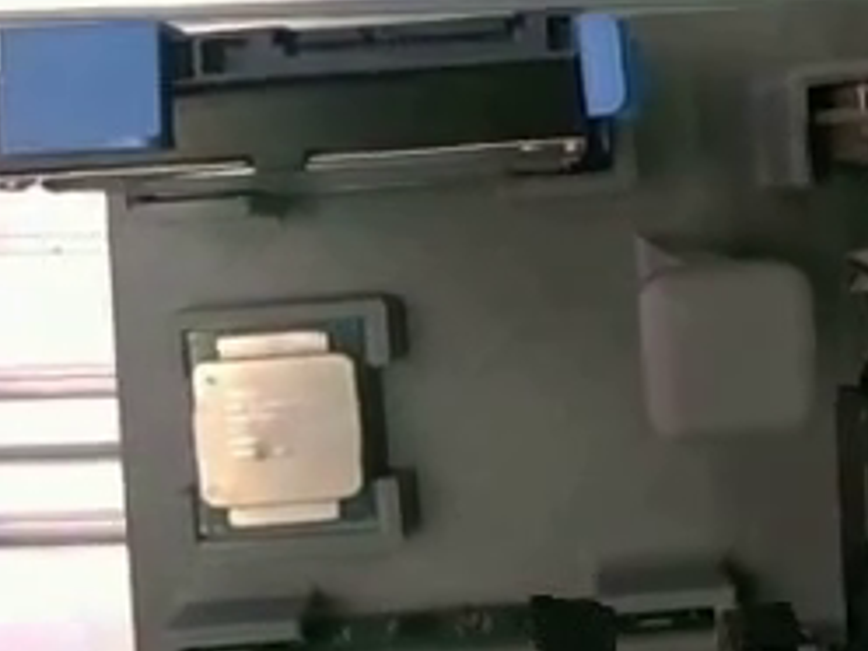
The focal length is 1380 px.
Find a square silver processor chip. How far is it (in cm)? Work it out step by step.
Position in the image: (278, 397)
Endpoints: (278, 337), (278, 523)
Apparent size = 523 − 337 = 186 px
Real size ≈ 4.8 cm
Depth = focal length × real size / apparent size = 1380 × 4.8 / 186 = 35.6 cm
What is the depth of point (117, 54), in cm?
22.0
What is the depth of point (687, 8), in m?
0.38
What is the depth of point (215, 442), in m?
0.35
